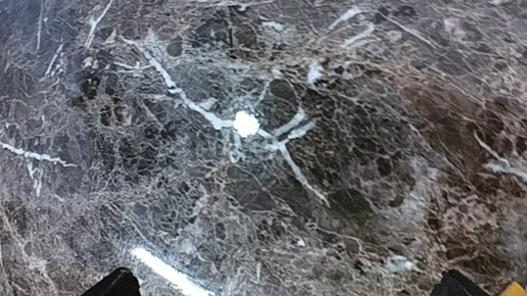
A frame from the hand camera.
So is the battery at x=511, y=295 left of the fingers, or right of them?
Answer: right
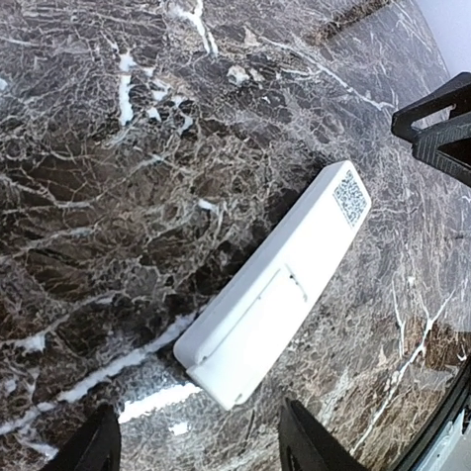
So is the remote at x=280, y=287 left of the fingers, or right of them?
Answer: right
